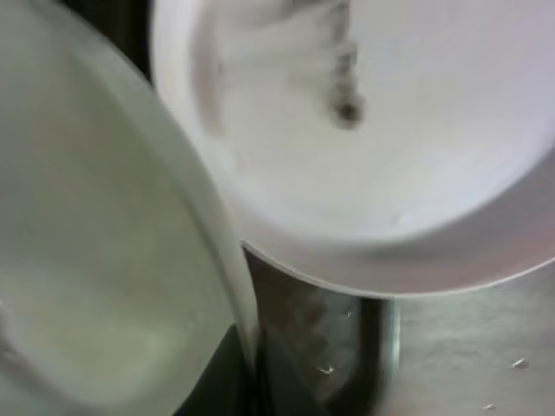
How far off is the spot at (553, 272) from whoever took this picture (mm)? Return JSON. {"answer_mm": 204}
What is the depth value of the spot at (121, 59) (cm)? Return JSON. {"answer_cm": 17}
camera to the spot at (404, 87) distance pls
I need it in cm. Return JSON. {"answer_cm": 18}
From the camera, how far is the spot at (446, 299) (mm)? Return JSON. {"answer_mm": 202}
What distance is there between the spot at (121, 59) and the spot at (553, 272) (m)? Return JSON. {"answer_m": 0.24}
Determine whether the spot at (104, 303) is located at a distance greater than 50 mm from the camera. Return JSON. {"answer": true}
